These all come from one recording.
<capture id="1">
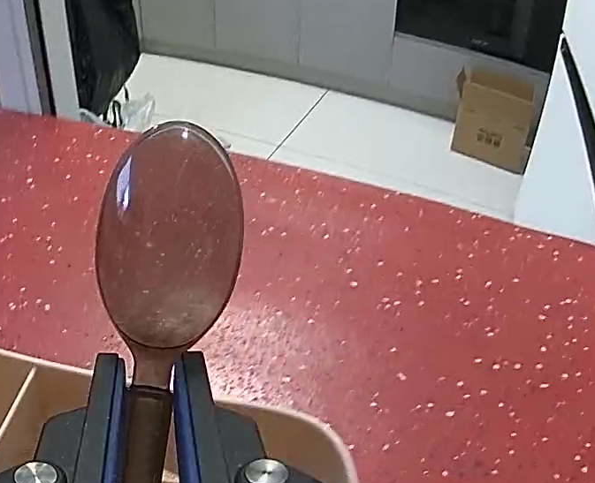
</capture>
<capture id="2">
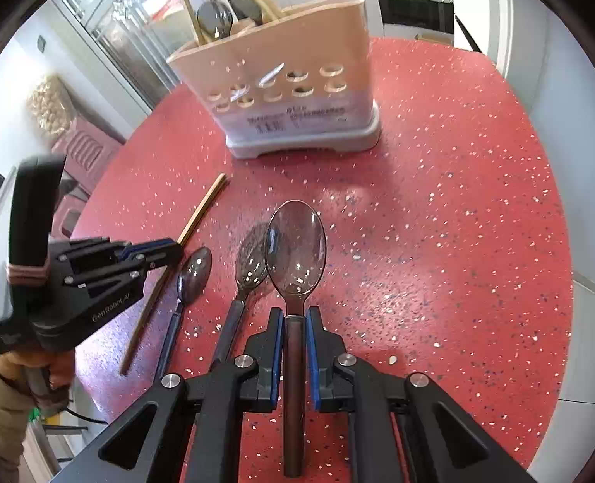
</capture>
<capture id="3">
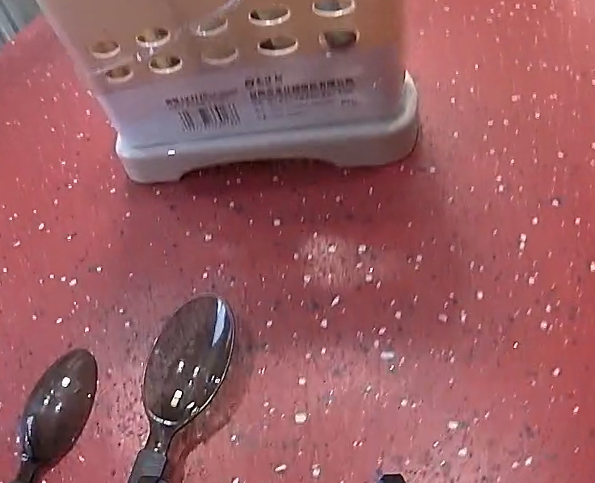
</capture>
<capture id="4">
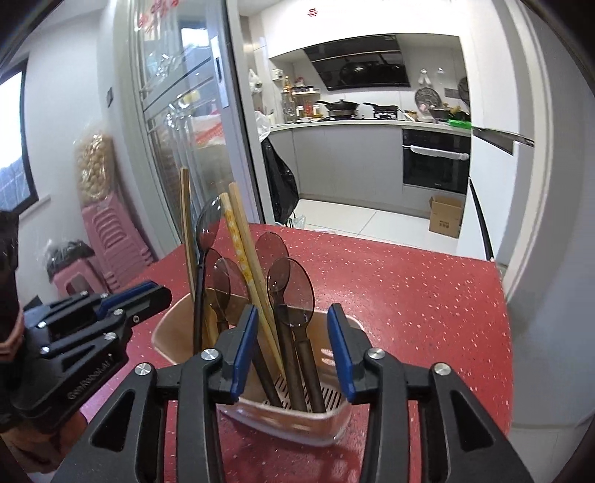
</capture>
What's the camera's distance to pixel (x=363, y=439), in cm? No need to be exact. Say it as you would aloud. seventeen centimetres
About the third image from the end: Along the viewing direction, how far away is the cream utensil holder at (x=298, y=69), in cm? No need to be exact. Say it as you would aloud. fourteen centimetres
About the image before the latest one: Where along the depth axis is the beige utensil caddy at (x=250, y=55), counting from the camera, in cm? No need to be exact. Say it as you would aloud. twenty centimetres
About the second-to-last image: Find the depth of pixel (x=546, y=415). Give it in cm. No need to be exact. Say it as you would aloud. fourteen centimetres
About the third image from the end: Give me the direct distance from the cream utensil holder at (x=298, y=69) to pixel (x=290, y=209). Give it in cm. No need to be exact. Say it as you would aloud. ten centimetres
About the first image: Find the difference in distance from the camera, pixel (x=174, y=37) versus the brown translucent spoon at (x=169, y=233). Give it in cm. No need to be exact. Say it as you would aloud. one hundred ninety-seven centimetres
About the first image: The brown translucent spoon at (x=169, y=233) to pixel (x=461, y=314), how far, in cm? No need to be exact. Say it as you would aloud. twenty-eight centimetres
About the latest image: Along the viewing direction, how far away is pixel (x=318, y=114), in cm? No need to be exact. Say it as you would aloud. two hundred thirteen centimetres
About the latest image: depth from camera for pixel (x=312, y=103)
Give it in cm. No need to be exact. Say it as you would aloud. two hundred eleven centimetres
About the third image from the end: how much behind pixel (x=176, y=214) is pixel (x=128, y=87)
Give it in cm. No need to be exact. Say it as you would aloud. forty-nine centimetres
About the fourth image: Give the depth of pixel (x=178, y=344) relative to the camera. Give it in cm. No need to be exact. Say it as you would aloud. seventeen centimetres
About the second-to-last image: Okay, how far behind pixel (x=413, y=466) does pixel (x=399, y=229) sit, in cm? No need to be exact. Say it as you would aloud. seven centimetres
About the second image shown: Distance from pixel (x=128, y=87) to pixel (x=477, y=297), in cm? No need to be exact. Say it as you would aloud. one hundred thirty-five centimetres
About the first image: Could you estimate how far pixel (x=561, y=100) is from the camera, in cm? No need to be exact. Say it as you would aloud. one hundred two centimetres
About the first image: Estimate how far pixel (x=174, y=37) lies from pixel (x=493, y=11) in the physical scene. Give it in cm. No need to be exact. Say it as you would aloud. one hundred twenty-six centimetres
